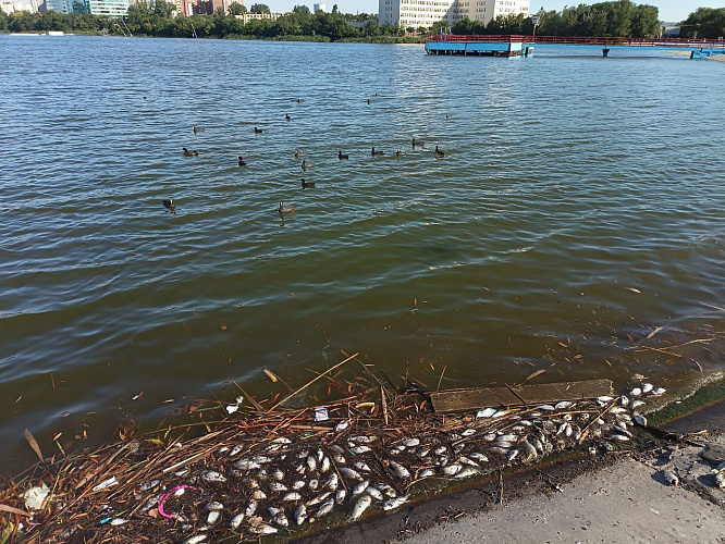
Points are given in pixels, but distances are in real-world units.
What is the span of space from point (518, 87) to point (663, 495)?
4715 centimetres

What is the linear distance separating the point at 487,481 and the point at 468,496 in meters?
0.38

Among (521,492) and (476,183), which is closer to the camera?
(521,492)

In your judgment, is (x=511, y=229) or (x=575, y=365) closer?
(x=575, y=365)

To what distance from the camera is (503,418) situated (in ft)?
21.7

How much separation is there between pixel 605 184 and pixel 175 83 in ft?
136

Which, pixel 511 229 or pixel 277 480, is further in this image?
pixel 511 229

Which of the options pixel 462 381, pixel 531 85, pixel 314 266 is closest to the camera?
pixel 462 381

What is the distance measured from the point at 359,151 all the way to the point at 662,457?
17.6 m

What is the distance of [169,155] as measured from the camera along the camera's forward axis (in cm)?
1972

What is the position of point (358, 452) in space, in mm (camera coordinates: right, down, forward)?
(-52, 2473, 6047)

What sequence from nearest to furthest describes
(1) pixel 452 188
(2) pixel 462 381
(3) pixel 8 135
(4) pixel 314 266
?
(2) pixel 462 381
(4) pixel 314 266
(1) pixel 452 188
(3) pixel 8 135

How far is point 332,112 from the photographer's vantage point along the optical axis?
30.1m

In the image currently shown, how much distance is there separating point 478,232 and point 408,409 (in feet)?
25.3

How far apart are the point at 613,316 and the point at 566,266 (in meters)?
2.30

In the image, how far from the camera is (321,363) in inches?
317

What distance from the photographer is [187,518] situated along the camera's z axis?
17.0 feet

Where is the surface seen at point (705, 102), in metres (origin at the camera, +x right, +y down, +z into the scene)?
(27.97, -13.78, 35.88)

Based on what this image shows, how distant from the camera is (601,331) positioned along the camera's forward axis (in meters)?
8.88

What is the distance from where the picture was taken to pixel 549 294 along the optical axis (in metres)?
10.1

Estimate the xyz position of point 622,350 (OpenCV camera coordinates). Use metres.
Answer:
(4.87, 1.48, 8.27)

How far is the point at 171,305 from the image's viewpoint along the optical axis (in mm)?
9727

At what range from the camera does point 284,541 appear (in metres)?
4.93
